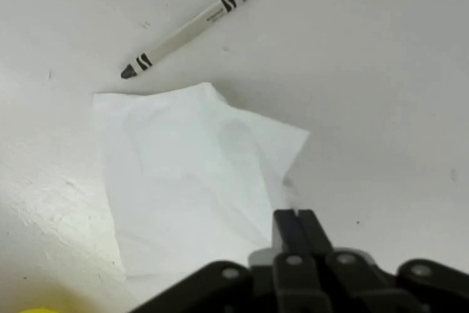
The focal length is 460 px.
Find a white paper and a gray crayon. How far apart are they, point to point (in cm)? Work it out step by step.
White paper: pixel (185, 183), depth ~ 29.0 cm
Gray crayon: pixel (185, 32), depth ~ 27.7 cm
Difference across the image ~ 9.1 cm
Depth difference = 29.0 - 27.7 = 1.3 cm
Straight-line distance = sqrt(difference across the image**2 + depth difference**2) = sqrt(9.1**2 + 1.3**2) = 9.2 cm
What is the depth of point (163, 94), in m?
0.283
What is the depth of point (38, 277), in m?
0.310
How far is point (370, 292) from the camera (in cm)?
10.6
